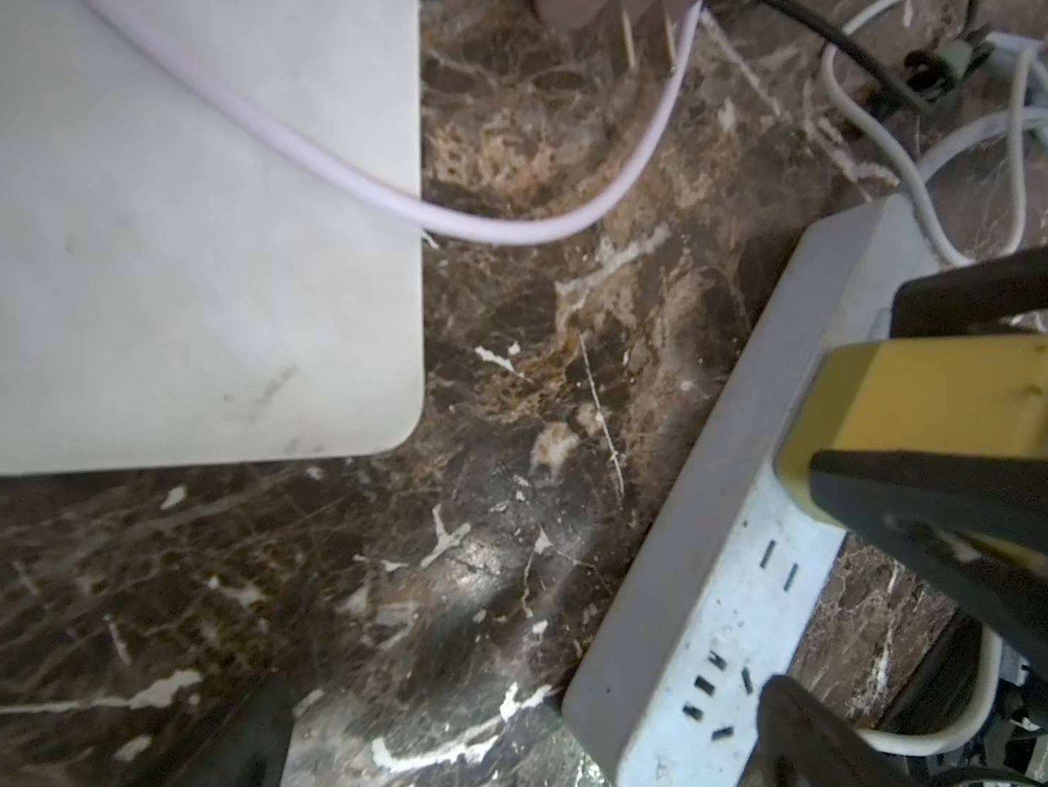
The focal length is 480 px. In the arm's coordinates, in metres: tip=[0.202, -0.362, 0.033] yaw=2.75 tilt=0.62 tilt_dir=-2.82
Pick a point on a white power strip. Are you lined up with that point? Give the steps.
White power strip: at (702, 628)
Spot straight below the gripper: (467, 641)
Error right in the image ~ 0.050 m
Error up in the image ~ 0.003 m
Image right, in the arm's axes = (cos(yaw), sin(yaw)) = (cos(2.75), sin(2.75)) = (-0.924, 0.382)
Image up, in the arm's axes = (-sin(yaw), cos(yaw)) = (-0.382, -0.924)
Move = error right * image right + error up * image up = 0.050 * (-0.924, 0.382) + 0.003 * (-0.382, -0.924) = (-0.047, 0.016) m
Goal = tip + move = (0.202, -0.362) + (-0.047, 0.016) = (0.155, -0.346) m
Length of the move = sqrt((-0.047)**2 + 0.016**2) = 0.050 m
Lined up (within 0.02 m)? 0.050 >= 0.02, so no
